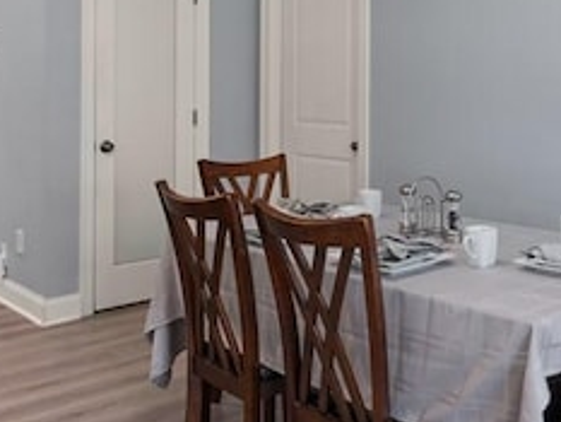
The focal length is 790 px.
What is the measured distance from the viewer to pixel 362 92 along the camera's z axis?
427 centimetres

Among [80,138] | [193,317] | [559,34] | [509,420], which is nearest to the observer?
[509,420]

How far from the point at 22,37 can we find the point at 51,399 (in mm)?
2101

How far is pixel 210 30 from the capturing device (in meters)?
4.87

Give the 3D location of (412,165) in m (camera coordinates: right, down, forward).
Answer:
(0.69, -0.24, 4.02)

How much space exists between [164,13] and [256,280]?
8.94ft

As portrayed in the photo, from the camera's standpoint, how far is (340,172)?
4.55m

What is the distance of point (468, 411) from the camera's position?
1825 millimetres

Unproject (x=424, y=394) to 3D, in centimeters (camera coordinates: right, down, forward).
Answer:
(35, 43, 191)

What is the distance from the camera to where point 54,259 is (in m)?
4.52

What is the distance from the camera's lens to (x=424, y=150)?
3.94 metres

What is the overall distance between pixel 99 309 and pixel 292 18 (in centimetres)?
200

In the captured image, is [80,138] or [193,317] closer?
[193,317]

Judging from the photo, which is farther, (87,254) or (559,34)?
(87,254)

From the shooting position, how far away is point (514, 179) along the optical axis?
349 cm

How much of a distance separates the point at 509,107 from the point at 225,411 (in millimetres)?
1752

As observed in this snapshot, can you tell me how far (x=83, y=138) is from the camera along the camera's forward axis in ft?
14.8

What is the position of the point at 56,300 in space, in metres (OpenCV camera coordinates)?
(-1.15, 0.44, 4.52)

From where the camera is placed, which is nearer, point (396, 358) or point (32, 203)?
point (396, 358)

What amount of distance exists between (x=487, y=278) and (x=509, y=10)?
1.80 meters

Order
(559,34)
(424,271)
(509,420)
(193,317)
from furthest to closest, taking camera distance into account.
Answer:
(559,34), (193,317), (424,271), (509,420)

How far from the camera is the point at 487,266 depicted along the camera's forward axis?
7.05 ft

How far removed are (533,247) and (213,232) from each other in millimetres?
1040
